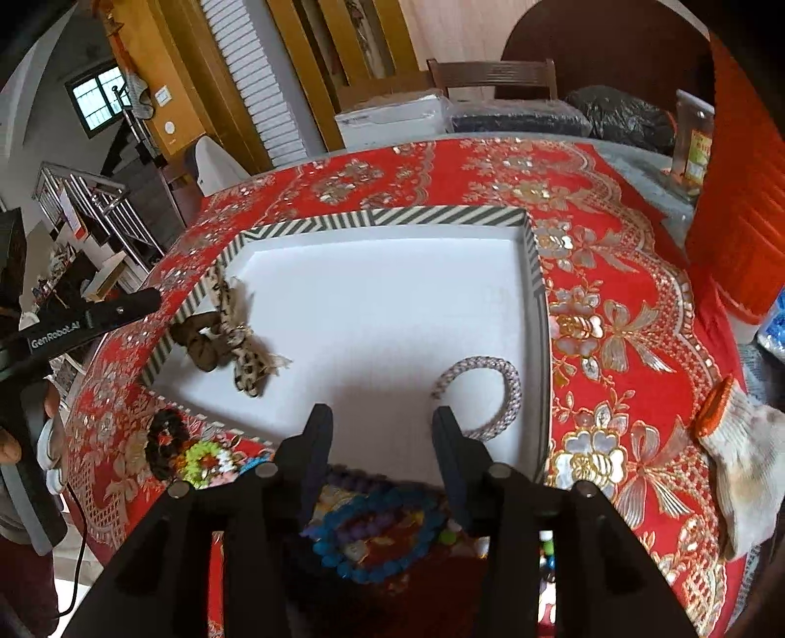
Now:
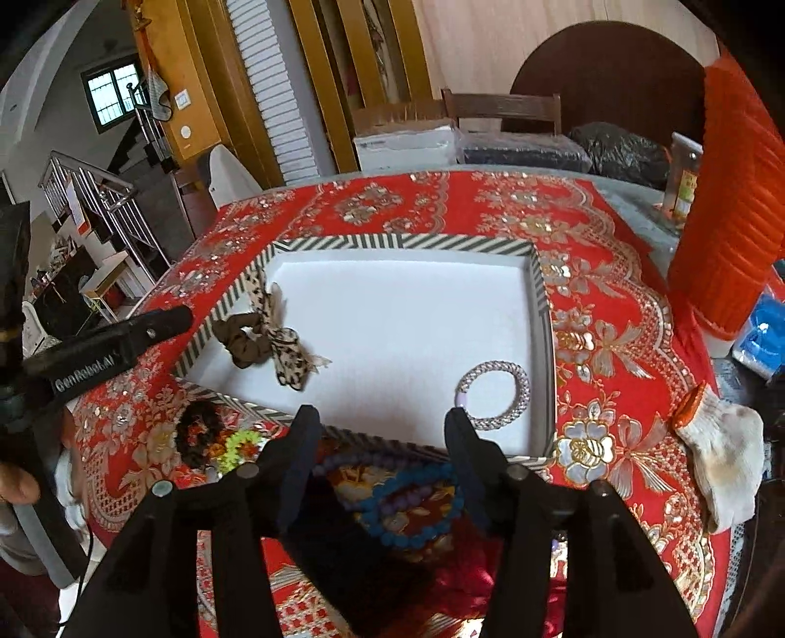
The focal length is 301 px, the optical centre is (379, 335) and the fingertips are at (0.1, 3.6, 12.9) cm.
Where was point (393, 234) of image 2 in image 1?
[368, 211]
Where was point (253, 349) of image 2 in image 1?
[209, 353]
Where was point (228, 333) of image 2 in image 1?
[184, 337]
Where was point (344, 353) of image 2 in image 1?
[309, 347]
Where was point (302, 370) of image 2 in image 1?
[256, 374]
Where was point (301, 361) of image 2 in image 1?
[253, 365]
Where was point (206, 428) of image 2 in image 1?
[171, 438]
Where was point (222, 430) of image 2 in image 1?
[186, 440]
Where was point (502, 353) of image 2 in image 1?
[493, 341]
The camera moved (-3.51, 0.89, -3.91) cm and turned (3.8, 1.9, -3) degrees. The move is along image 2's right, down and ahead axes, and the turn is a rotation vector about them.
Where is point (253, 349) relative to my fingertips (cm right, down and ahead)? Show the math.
Match in image 1: (209, 353)
Lens distortion: too large to triangulate
Estimated depth ≈ 25.4 cm
Right of the camera ≈ -11.3 cm
Down from the camera ≈ 1.3 cm
From the fingertips = (right, down, depth) − fingertips = (-11.3, 1.3, 25.4) − (0.1, 3.6, 12.9) = (-11.4, -2.3, 12.5) cm
Between the fingers? no
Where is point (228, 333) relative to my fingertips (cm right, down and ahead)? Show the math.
Match in image 1: (184, 337)
Lens distortion: too large to triangulate
Estimated depth ≈ 25.7 cm
Right of the camera ≈ -14.1 cm
Down from the camera ≈ -0.2 cm
From the fingertips = (right, down, depth) − fingertips = (-14.1, -0.2, 25.7) − (0.1, 3.6, 12.9) = (-14.2, -3.8, 12.8) cm
Between the fingers? no
